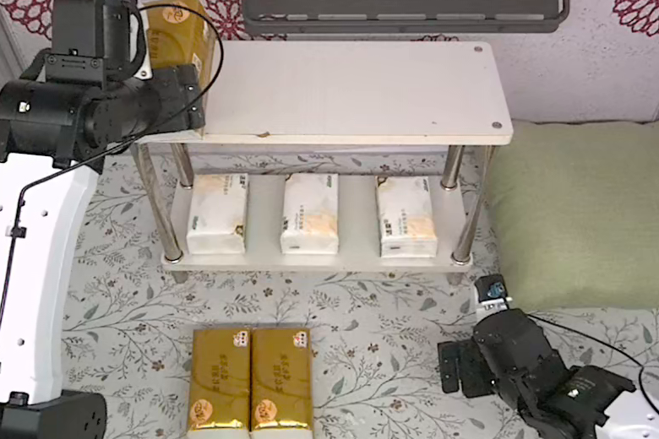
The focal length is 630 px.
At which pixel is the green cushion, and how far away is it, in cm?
(583, 215), 98.4 cm
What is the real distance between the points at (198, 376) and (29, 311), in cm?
46.1
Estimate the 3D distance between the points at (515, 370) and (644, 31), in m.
0.736
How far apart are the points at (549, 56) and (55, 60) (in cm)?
88.8
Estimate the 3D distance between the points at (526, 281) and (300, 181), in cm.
39.1
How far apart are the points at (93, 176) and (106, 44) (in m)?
0.122
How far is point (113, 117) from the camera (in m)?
0.509
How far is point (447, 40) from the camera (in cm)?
110.4
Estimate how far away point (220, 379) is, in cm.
86.5
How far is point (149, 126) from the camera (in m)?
0.648
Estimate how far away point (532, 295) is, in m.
0.939
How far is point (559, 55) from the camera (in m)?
1.127
